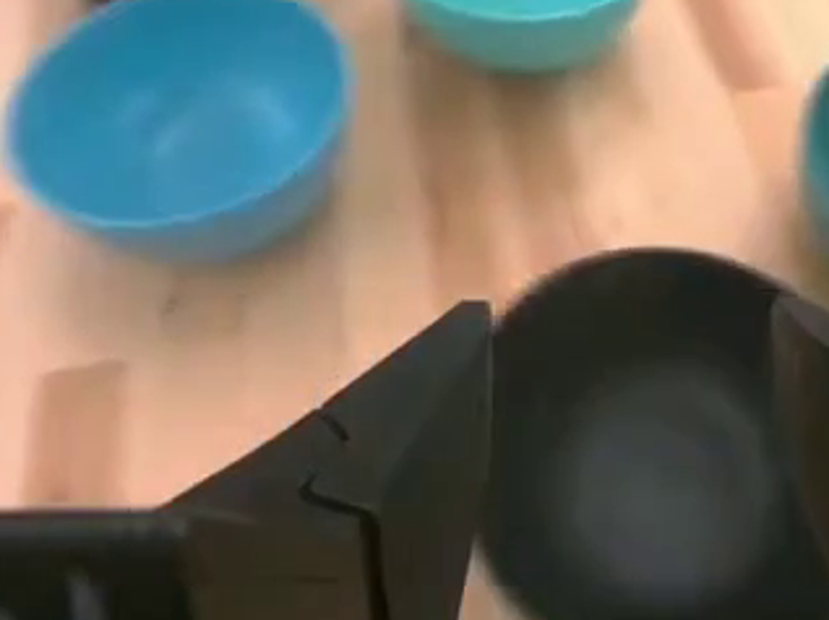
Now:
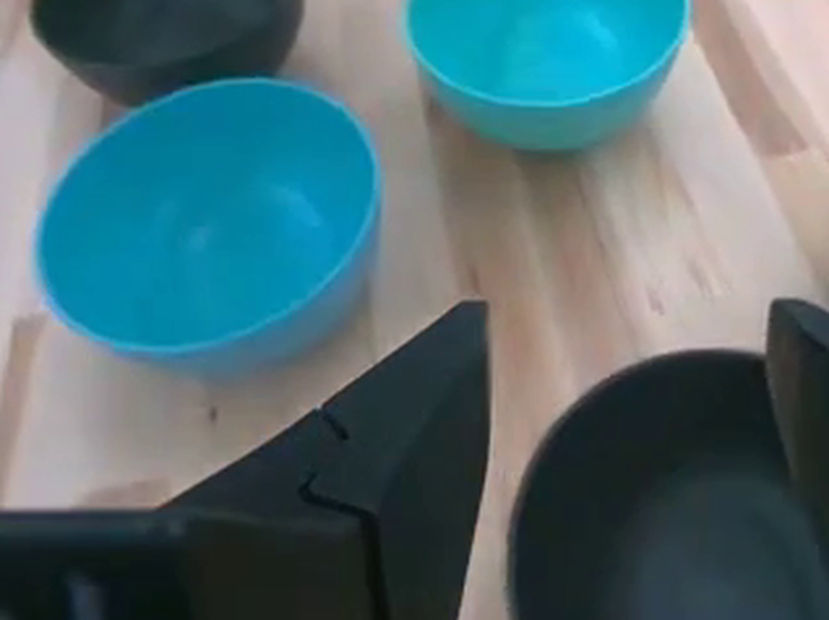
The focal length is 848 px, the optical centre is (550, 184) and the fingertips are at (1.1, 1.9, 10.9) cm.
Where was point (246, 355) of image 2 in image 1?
[212, 240]
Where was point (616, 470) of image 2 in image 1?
[567, 358]
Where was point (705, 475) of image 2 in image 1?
[654, 375]
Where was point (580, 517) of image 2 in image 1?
[529, 399]
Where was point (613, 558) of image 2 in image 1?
[560, 445]
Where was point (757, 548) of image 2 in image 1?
[699, 445]
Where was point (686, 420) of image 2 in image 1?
[637, 315]
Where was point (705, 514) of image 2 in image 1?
[651, 411]
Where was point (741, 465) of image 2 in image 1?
[690, 366]
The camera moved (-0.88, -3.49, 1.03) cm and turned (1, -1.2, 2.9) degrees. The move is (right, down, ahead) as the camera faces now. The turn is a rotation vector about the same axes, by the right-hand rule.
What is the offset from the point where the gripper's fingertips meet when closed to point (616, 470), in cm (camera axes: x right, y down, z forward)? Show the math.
Same point in image 1: (567, 358)
Lens distortion: small
Without the rotation = (567, 358) rotated by (-1, 1.2, -2.9) degrees = (594, 372)
Parallax in y = 372 - 470 = -98 px
Pixels from centre = 372 - 184 = 188 px
Depth = (focal length * move down - pixels from centre * move ahead) / parallax = (848 * (-3.49) - 188 * 1.03) / (-98) = (-2959.52 - 193.64) / (-98) = -3153.16 / (-98) = 32.2 cm
Right of the camera = (x - centre x) * depth / focal length = (616 - 550) * 32.2 / 848 = 2.5 cm
Down from the camera = (y - centre y) * depth / focal length = (470 - 184) * 32.2 / 848 = 10.9 cm
Offset = (right, down, depth) - fingertips = (2.5, 10.9, 32.2) - (1.1, 1.9, 10.9) = (1.4, 9.0, 21.3) cm
Would the fingertips close on that exact spot? no
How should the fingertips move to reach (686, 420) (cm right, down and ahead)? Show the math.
Same point in image 1: (637, 315)
Lens distortion: small
Without the rotation = (637, 315) rotated by (-1, 1.2, -2.9) degrees = (662, 325)
Parallax in y = 325 - 420 = -95 px
Pixels from centre = 325 - 184 = 141 px
Depth = (focal length * move down - pixels from centre * move ahead) / parallax = (848 * (-3.49) - 141 * 1.03) / (-95) = (-2959.52 - 145.23) / (-95) = -3104.75 / (-95) = 32.7 cm
Right of the camera = (x - centre x) * depth / focal length = (686 - 550) * 32.7 / 848 = 5.2 cm
Down from the camera = (y - centre y) * depth / focal length = (420 - 184) * 32.7 / 848 = 9.1 cm
Offset = (right, down, depth) - fingertips = (5.2, 9.1, 32.7) - (1.1, 1.9, 10.9) = (4.1, 7.2, 21.8) cm
Would the fingertips close on that exact spot? no
